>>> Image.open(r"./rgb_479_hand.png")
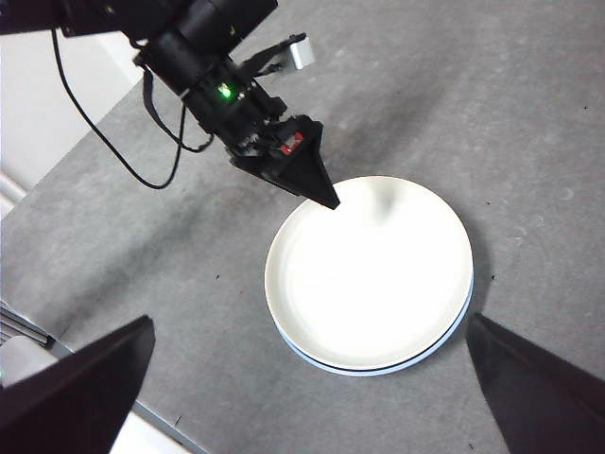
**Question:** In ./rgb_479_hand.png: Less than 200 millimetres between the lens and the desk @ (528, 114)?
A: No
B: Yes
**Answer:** A

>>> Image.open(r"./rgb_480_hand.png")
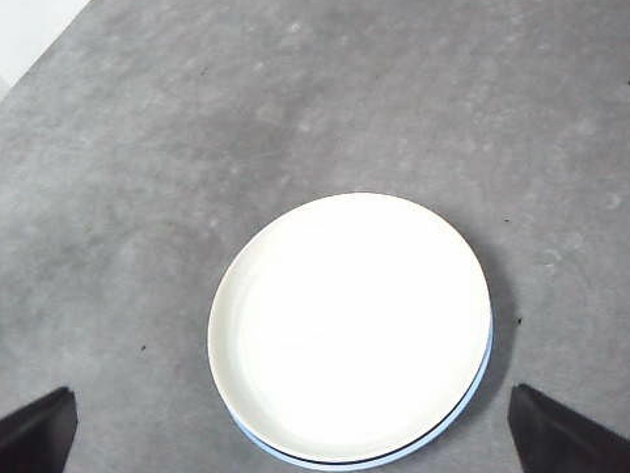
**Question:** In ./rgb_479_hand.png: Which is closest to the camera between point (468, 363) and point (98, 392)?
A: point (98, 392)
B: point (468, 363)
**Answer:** A

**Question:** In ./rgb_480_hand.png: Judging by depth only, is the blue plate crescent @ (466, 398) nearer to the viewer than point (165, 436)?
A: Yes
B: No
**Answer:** A

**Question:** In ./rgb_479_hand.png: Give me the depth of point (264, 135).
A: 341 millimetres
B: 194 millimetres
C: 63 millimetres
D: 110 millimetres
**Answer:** A

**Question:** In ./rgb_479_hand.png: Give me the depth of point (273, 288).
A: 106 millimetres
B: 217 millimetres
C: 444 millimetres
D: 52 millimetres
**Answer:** C

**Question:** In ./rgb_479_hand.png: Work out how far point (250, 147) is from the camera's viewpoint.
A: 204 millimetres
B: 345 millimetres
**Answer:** B

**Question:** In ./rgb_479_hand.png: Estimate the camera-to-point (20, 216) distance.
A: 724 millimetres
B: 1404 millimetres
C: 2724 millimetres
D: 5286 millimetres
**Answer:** A

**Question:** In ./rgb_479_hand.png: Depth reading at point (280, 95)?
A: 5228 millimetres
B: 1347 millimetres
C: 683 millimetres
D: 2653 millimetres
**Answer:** C

